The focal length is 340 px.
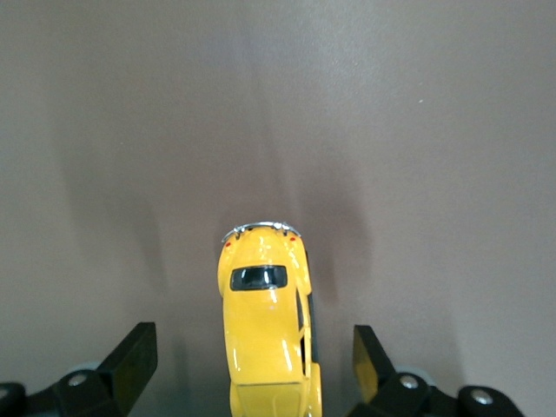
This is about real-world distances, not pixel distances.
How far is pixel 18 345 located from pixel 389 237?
0.725 feet

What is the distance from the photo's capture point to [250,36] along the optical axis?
17.6cm

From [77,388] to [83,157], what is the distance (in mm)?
129

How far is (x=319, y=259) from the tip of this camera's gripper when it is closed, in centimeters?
4.9

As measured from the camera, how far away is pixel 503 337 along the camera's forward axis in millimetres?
174

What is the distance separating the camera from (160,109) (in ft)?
0.596

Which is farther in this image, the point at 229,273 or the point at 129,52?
the point at 129,52

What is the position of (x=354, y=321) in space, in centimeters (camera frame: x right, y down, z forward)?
(4.0, 6.0, 18.0)

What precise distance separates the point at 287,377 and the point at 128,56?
0.599 ft

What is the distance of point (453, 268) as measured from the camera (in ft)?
0.571

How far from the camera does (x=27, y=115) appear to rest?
0.187 meters

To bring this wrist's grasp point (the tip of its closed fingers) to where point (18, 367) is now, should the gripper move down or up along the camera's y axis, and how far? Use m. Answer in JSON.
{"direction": "down", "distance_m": 0.033}

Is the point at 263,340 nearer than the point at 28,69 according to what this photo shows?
Yes

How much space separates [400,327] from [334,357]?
0.127 ft

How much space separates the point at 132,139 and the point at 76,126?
34 millimetres

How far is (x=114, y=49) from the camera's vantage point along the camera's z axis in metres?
0.182

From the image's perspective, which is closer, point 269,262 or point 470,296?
point 269,262

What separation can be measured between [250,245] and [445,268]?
102 millimetres

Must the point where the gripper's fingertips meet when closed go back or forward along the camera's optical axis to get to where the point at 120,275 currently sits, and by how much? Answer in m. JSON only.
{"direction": "forward", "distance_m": 0.024}

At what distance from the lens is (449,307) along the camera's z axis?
17.5cm

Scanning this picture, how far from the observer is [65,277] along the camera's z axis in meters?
0.191

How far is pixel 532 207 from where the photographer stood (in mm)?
170

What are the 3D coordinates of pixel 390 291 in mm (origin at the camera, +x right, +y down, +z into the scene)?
(58, 43, 177)

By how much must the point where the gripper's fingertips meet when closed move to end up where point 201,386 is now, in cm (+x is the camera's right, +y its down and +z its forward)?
(-3.4, 4.0, 2.4)

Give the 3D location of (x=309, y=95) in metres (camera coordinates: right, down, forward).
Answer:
(0.015, -0.059, 0.175)
